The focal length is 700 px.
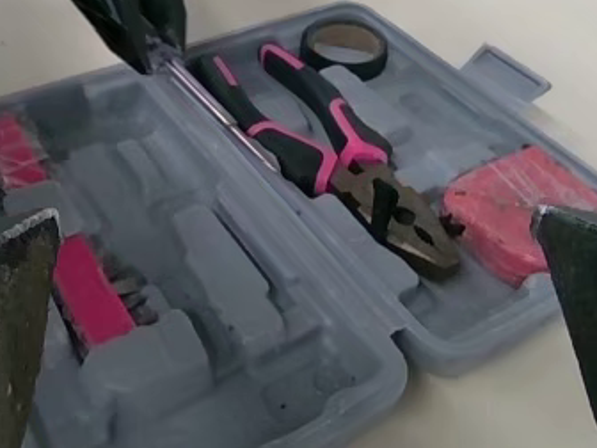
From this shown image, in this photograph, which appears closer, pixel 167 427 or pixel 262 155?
pixel 167 427

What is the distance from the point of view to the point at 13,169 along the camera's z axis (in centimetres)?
25.9

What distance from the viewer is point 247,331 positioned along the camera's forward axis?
0.23 meters

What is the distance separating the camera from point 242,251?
0.823ft

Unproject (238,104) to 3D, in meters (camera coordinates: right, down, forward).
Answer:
(-0.027, -0.053, 0.302)

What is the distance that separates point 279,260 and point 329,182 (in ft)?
0.15

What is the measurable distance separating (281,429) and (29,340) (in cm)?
14.7

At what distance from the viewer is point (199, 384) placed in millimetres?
217

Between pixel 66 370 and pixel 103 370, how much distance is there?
0.01 m

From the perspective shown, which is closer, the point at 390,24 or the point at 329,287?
the point at 329,287

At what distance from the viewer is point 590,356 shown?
94 millimetres

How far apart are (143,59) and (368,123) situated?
103 millimetres

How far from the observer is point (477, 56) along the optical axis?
0.34m

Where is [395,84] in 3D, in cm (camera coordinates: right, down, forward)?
(4.6, -6.9, 34.4)

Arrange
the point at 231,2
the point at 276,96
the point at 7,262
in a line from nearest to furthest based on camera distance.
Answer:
1. the point at 7,262
2. the point at 276,96
3. the point at 231,2

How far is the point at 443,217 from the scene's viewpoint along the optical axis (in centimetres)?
27.4

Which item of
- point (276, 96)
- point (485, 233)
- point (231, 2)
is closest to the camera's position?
point (485, 233)

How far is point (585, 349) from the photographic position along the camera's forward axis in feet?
0.31

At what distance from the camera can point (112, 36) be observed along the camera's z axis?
0.851ft

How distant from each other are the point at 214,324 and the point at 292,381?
32 millimetres

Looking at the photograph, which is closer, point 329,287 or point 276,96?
point 329,287

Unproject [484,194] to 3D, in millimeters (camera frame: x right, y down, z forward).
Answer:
(71, -12, 275)

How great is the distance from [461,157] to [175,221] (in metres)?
0.12
